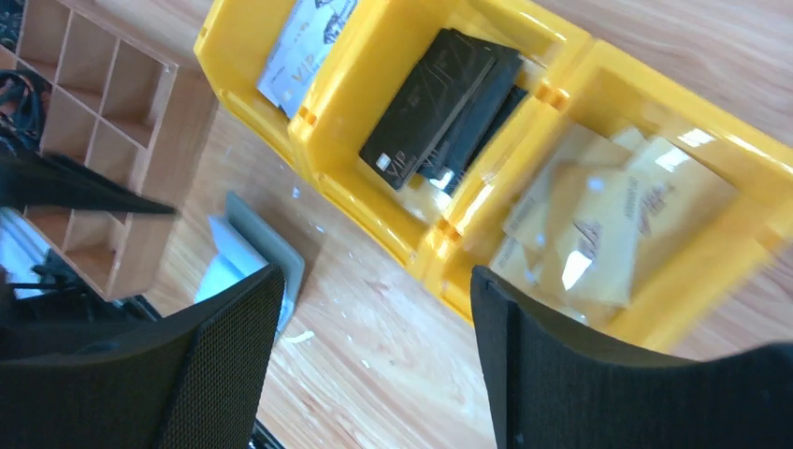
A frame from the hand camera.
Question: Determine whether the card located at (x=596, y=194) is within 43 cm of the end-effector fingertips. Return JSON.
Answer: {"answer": true}

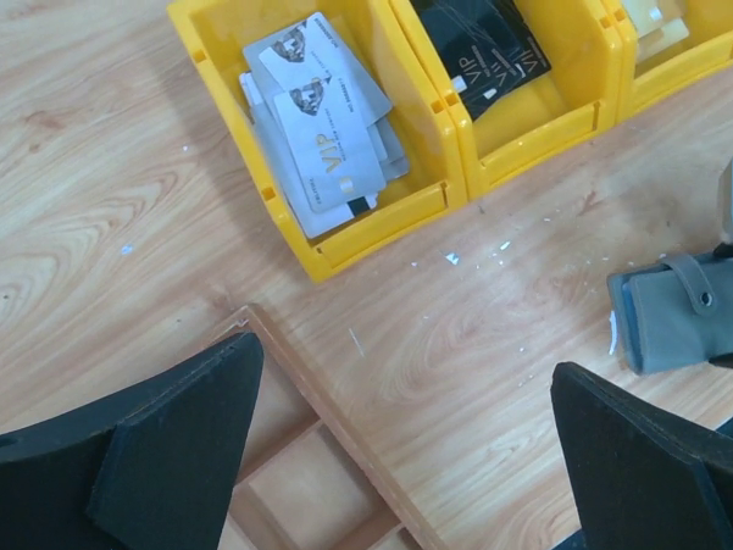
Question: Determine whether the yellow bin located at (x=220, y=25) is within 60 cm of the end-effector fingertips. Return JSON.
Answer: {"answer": true}

